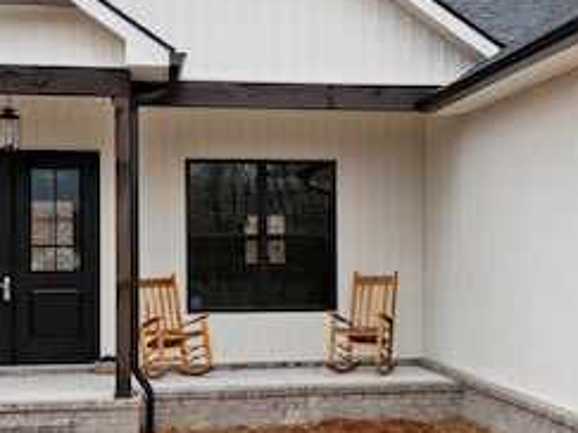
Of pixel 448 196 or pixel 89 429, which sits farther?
pixel 448 196

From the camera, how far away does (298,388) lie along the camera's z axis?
805cm

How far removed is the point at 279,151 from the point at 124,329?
2648mm

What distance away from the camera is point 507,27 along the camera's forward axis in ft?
29.8

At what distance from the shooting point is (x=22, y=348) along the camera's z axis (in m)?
9.06

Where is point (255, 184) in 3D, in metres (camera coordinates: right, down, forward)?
(-0.31, -0.30, 9.30)

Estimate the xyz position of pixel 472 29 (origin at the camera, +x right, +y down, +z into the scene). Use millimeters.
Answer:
(1563, -1585, 8469)

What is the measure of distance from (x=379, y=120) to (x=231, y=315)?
232 centimetres

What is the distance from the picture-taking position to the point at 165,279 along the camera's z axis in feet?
29.4

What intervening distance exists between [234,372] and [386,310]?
153 centimetres

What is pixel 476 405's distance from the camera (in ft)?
26.0

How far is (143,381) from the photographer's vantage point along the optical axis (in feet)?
25.3

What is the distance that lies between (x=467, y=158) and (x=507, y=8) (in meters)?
2.18

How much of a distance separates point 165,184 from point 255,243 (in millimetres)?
996

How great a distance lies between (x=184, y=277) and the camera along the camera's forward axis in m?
9.16

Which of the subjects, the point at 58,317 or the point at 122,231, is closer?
the point at 122,231

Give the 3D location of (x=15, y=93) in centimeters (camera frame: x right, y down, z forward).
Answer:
(-198, -88, 732)

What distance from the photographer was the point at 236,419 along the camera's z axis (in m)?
7.97

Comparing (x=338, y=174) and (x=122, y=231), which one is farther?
(x=338, y=174)

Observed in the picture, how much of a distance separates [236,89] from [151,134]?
51.0 inches

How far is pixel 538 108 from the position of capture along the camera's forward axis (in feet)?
22.4
